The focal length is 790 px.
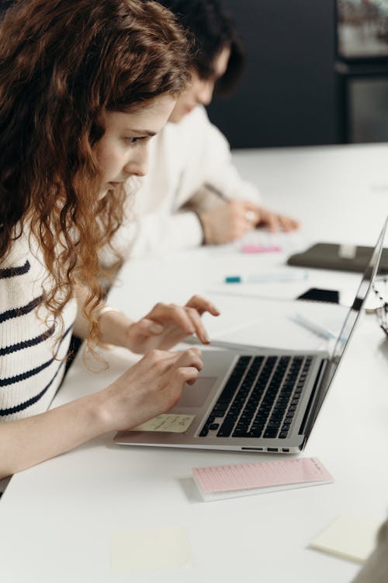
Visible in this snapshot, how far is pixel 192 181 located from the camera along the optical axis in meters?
2.33

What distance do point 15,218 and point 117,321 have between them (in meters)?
0.37

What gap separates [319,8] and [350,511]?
410cm

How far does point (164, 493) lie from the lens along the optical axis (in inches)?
35.0

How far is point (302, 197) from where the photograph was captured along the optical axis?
2.37 meters

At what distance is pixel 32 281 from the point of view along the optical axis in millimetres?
1045

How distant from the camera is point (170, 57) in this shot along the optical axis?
3.43 feet

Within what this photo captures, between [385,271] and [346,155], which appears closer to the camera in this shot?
[385,271]

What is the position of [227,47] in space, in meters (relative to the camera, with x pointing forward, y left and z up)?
(2.12, -0.09, 0.65)

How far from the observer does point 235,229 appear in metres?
2.01

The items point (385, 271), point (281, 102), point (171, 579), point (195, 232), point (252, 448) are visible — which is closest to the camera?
point (171, 579)

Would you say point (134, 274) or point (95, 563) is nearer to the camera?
point (95, 563)

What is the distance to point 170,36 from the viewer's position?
1066 millimetres

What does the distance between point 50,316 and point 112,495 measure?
1.07ft

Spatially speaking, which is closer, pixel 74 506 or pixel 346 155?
pixel 74 506

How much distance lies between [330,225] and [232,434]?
1.17 meters

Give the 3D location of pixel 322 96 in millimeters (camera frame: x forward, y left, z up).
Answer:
(4582, -740, 1121)

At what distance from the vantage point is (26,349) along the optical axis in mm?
1044

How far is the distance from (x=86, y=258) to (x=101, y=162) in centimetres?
14

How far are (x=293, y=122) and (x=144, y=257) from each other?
2973 mm

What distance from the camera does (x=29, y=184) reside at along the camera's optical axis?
977 millimetres

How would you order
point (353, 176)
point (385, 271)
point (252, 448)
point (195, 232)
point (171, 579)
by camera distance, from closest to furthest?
point (171, 579)
point (252, 448)
point (385, 271)
point (195, 232)
point (353, 176)

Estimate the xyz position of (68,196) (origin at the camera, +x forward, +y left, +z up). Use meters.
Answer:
(1.03, 0.16, 0.12)
